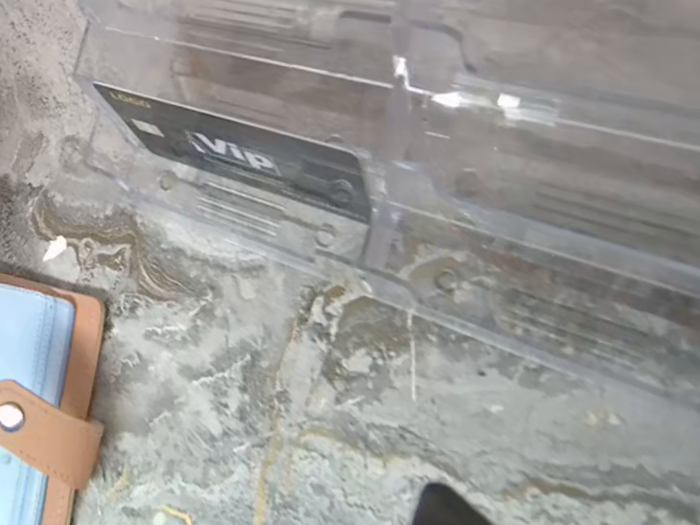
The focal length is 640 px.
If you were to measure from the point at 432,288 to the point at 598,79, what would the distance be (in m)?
0.07

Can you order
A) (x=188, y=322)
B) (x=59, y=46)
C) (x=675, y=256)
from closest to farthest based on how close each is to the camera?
1. (x=675, y=256)
2. (x=188, y=322)
3. (x=59, y=46)

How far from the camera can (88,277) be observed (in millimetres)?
244

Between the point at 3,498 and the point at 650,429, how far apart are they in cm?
20.5

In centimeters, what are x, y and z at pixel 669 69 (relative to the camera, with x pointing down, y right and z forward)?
(-5.2, 8.3, 21.7)

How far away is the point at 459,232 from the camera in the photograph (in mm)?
222

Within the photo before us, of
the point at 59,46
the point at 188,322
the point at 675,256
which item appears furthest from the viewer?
the point at 59,46

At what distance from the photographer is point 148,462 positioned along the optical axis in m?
0.23

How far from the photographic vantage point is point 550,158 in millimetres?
220

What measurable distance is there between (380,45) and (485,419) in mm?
112

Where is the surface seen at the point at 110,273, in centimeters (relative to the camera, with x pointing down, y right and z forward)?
(0.6, -9.1, 24.3)

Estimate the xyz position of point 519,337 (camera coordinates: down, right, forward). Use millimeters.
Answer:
(18, 43, 217)

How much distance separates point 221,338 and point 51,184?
0.319 ft

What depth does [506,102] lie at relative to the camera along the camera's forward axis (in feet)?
0.73

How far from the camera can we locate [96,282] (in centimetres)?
24.4

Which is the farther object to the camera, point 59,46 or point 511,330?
point 59,46

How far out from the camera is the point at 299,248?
0.23m

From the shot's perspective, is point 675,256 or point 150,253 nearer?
point 675,256

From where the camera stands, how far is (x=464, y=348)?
21.9 centimetres

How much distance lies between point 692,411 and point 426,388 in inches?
2.36

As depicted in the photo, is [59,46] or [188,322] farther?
[59,46]

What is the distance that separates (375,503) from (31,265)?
151mm

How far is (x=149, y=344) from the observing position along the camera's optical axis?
0.776ft
